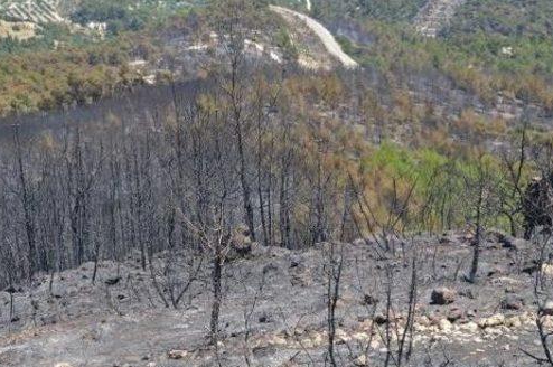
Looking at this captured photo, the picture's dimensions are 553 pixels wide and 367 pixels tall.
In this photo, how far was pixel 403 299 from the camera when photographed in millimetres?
20885

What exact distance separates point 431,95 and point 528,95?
852cm

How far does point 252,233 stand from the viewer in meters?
33.5

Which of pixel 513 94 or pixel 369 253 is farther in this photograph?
pixel 513 94

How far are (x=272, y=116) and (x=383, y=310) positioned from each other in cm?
3345

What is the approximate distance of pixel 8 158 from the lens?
149 feet

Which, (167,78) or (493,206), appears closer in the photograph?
(493,206)

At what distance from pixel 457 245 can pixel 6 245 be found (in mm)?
21434

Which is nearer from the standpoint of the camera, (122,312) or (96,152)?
(122,312)

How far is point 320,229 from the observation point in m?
35.1

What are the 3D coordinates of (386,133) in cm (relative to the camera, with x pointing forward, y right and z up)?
(5612, 777, 351)

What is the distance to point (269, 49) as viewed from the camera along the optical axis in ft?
261

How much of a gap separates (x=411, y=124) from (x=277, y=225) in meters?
21.7

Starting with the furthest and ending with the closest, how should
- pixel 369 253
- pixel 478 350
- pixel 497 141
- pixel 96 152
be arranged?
pixel 497 141 → pixel 96 152 → pixel 369 253 → pixel 478 350

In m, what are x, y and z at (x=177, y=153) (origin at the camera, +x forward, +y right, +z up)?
(36.69, -4.59, 1.37)

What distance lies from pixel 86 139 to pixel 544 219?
3002 cm

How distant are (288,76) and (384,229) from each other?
37.1 m

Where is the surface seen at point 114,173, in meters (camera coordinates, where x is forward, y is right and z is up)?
(41.95, -8.58, 0.50)

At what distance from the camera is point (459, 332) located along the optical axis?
59.3 feet

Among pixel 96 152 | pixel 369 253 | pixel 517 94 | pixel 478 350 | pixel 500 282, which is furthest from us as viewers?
pixel 517 94

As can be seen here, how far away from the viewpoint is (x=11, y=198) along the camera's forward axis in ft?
138

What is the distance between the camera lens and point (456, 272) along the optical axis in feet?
73.8

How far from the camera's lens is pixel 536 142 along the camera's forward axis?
46489 mm
